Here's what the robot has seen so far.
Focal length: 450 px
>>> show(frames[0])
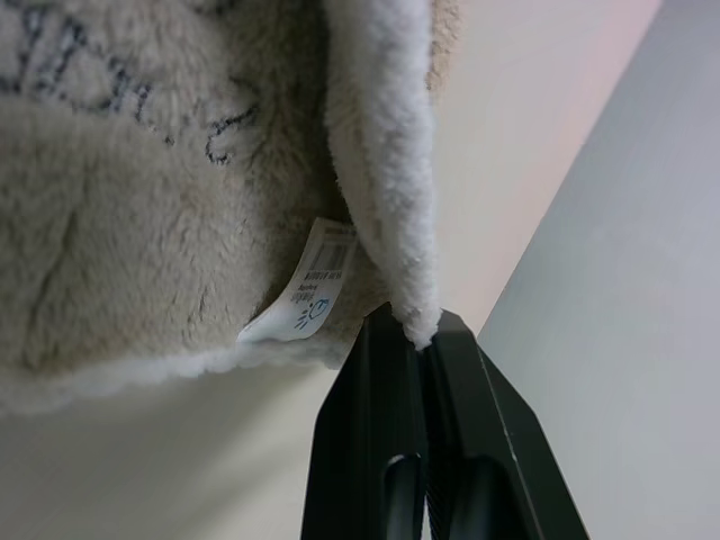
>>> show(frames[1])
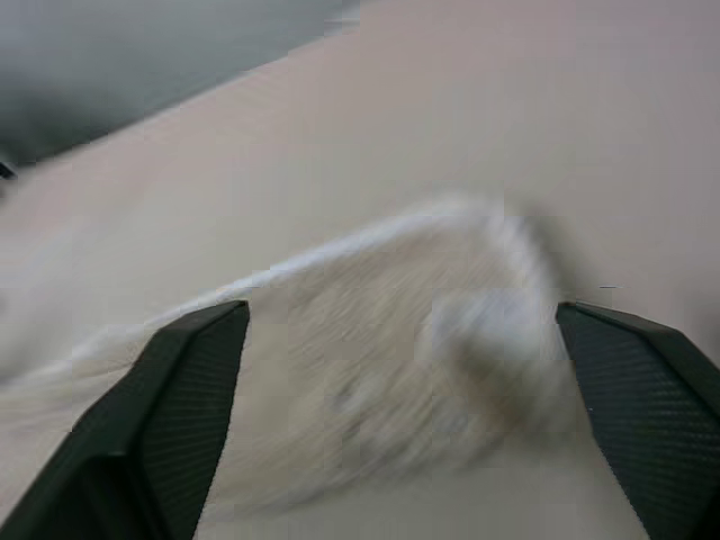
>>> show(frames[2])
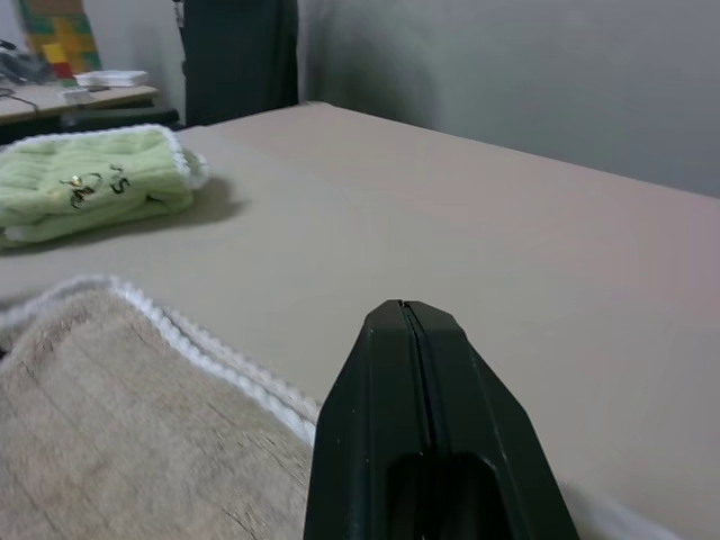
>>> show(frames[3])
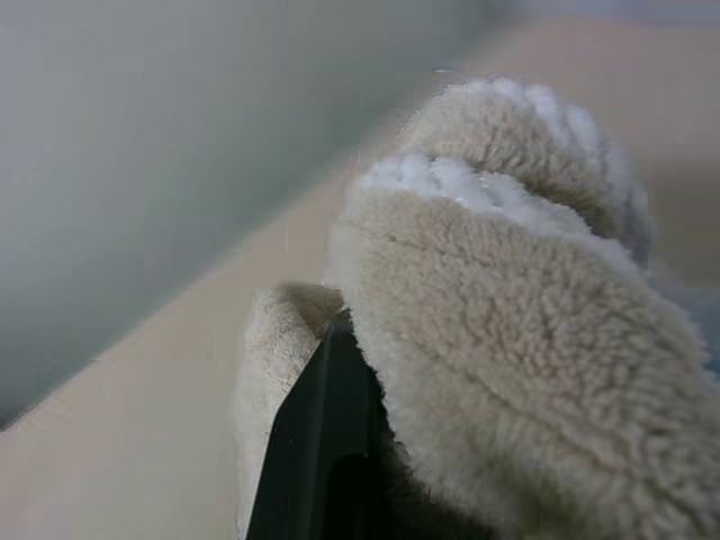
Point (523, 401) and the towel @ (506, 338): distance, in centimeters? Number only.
0.8
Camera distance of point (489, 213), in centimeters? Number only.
6.4
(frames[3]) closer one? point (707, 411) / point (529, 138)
point (707, 411)
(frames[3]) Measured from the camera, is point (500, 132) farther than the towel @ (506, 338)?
Yes
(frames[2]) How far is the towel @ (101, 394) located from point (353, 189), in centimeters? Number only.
27.5
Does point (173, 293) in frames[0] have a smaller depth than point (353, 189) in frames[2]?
Yes
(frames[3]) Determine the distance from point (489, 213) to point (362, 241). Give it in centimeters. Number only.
2.1
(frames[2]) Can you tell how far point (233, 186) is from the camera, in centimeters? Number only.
43.6
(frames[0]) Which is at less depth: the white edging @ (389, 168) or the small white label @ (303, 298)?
white edging
